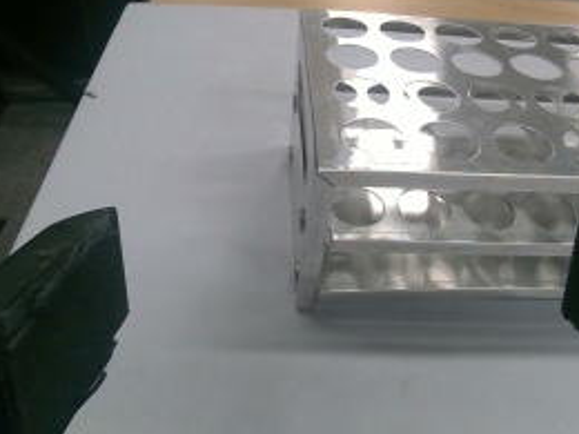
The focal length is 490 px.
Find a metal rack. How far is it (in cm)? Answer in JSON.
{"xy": [479, 127], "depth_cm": 15.1}
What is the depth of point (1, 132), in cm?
129.9
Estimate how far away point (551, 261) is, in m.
0.187
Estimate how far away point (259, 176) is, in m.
0.239
